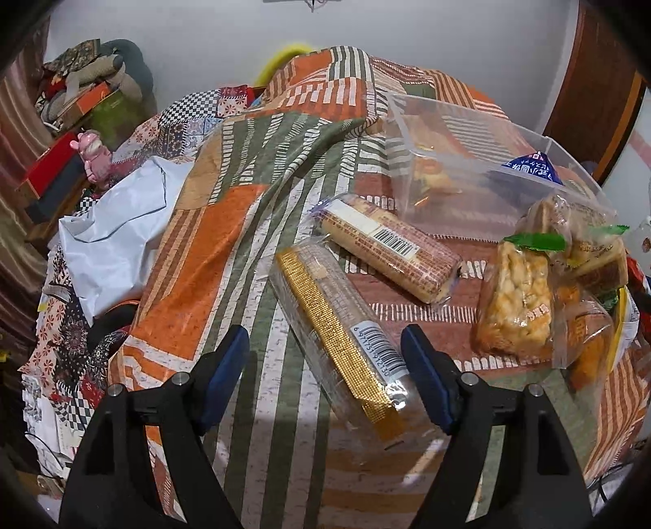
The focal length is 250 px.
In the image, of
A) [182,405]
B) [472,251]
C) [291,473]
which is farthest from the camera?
[472,251]

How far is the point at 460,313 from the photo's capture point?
0.141m

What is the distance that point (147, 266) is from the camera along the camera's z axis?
13.44 inches

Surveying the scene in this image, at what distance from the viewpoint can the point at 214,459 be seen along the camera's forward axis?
0.323 feet

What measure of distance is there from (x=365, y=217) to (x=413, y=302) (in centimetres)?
6.6

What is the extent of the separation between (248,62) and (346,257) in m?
1.461

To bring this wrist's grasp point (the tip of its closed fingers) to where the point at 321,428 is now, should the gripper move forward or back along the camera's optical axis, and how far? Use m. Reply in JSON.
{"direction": "back", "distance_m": 0.022}

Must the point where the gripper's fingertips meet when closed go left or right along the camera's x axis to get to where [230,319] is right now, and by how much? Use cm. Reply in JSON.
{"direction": "left", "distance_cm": 6.7}

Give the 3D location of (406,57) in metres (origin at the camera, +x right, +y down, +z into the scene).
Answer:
(0.482, -1.231, 1.063)

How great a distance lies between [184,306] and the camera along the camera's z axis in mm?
177

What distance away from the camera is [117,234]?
0.367 metres

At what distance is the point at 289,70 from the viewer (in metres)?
0.560

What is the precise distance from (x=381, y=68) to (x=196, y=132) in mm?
599

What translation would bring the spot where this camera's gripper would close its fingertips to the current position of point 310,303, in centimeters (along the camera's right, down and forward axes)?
(-0.8, -1.3, 0.4)

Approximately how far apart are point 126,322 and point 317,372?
33.6 centimetres

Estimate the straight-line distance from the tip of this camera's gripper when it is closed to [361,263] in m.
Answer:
0.059

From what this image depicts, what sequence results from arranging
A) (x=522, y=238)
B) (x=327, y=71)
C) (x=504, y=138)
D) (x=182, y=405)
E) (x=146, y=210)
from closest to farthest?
(x=182, y=405)
(x=522, y=238)
(x=504, y=138)
(x=146, y=210)
(x=327, y=71)

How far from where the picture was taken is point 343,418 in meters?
0.109

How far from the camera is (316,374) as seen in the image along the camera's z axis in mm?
124

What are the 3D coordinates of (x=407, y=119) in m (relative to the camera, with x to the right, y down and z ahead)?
(0.092, -0.162, 0.239)

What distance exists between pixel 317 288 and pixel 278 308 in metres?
0.031

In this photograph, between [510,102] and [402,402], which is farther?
[510,102]

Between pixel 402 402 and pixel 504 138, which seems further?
pixel 504 138

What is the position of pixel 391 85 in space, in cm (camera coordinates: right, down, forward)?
(14.5, -39.7, 44.2)

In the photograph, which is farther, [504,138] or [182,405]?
[504,138]

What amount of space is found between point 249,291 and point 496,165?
192mm

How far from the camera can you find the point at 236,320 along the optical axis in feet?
0.520
